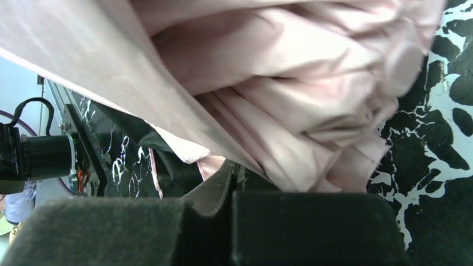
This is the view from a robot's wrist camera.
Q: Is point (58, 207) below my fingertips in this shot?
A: Yes.
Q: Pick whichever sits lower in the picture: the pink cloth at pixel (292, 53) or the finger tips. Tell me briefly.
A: In the picture, the finger tips appear lower than the pink cloth at pixel (292, 53).
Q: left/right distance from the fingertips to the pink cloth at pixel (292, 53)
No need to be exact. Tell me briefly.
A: 19 mm to the right, more or less.
